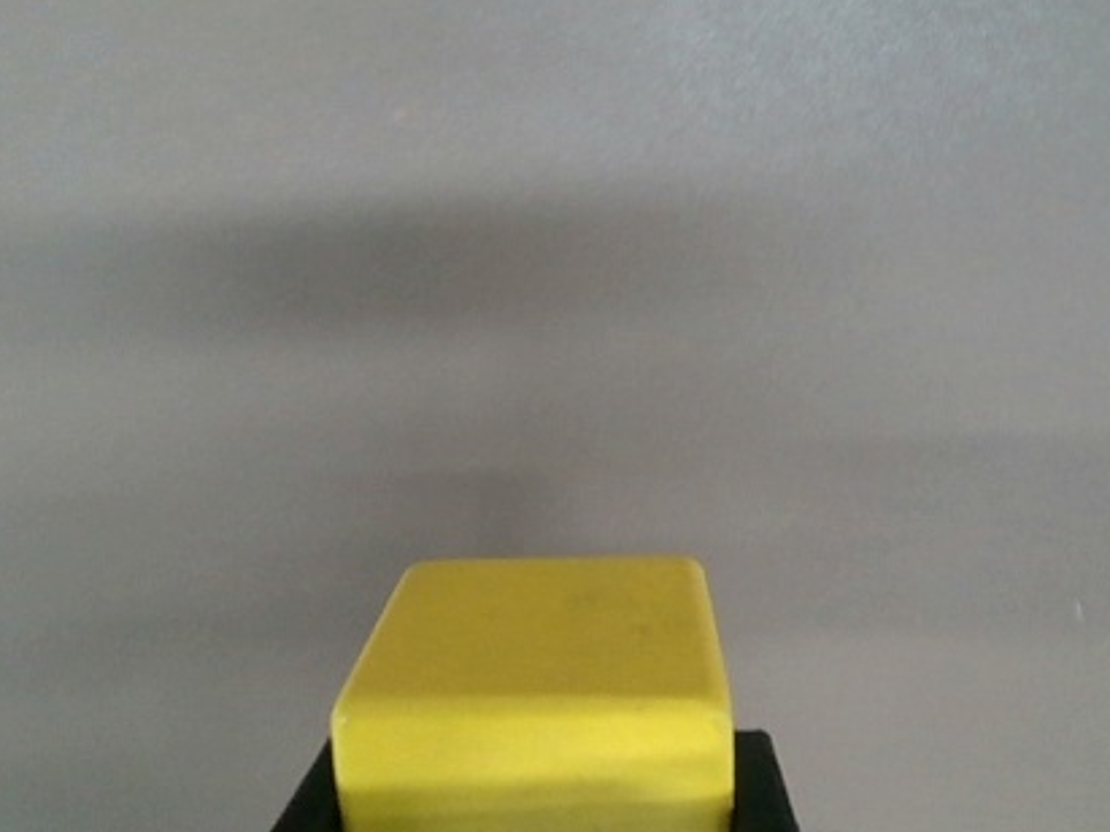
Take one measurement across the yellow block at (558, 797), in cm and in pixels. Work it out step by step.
Physical size ~ 4.8 cm
Edges: (342, 801), (731, 794)
Apparent size = sqrt((731 - 342)**2 + (801 - 794)**2) = 389 px
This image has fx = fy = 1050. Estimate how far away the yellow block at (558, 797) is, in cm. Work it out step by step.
Depth = focal length * physical size / apparent size = 1050 * 4.8 / 389 = 13.0 cm
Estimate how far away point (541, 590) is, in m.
0.159
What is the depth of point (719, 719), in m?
0.127
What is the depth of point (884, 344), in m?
0.258
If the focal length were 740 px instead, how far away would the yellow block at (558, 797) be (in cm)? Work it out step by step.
Depth = focal length * physical size / apparent size = 740 * 4.8 / 389 = 9.1 cm
